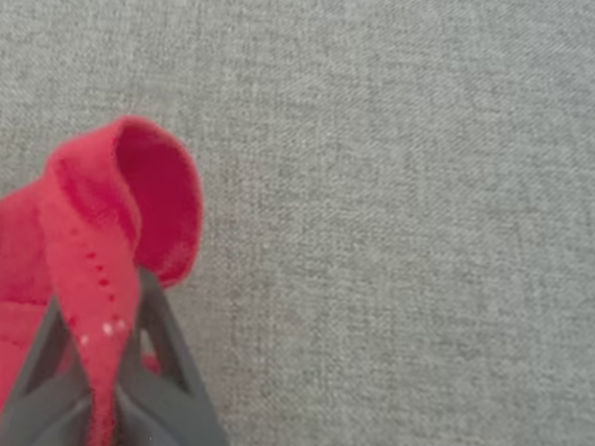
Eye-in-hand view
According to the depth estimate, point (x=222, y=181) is 0.134 metres from the camera.
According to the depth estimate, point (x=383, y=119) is 0.149 metres from the camera.
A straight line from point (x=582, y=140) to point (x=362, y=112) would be 0.044 metres long.
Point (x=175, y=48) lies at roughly 0.148 metres from the camera.
